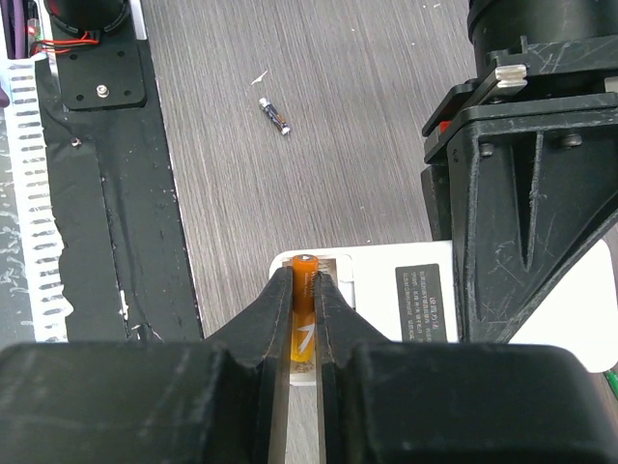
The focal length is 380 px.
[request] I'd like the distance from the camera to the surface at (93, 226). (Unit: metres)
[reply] 0.324 metres
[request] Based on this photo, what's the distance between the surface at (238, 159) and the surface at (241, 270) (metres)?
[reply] 0.106 metres
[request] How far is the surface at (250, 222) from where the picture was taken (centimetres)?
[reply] 35.7 centimetres
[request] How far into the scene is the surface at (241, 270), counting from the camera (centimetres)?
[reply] 34.8 centimetres
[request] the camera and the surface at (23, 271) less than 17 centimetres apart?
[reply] no
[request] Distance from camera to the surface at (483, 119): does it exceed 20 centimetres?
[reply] no
